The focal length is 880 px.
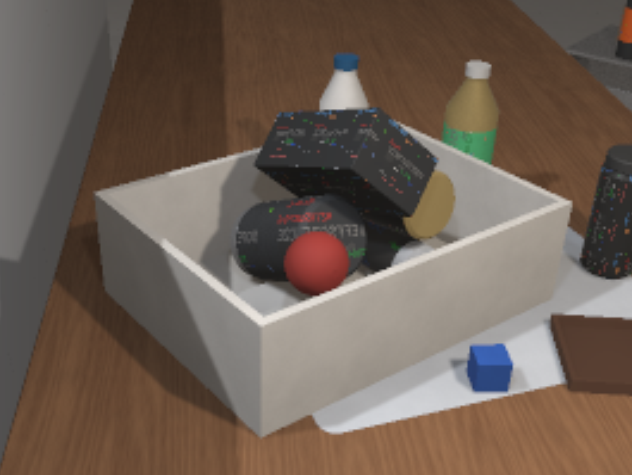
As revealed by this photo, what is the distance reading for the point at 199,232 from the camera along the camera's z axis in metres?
1.02

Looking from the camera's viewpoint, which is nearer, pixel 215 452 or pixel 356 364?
pixel 215 452

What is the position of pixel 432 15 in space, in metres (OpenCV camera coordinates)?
(0.260, -0.493, 2.028)

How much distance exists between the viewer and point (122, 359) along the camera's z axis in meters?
0.87

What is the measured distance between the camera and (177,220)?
99.0 cm

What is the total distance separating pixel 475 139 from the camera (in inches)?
44.42

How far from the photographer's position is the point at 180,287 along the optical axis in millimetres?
818

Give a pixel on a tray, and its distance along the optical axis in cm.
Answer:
(616, 356), 89.8 cm

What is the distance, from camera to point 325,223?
2.894 feet

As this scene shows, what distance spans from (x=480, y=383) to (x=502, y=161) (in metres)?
0.57

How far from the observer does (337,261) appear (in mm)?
819

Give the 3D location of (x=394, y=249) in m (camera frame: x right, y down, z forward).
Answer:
(0.086, 0.013, 0.974)

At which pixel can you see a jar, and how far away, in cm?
(621,211), 99.2 cm

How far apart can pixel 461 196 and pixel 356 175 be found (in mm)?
262

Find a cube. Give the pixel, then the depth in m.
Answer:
(490,368), 0.829 m

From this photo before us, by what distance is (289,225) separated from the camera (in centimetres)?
88.2

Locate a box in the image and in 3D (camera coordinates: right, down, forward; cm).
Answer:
[349,158], at (3.1, -7.2, 82.7)

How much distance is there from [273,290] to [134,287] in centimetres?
15.1

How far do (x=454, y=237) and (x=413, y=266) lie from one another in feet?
0.93
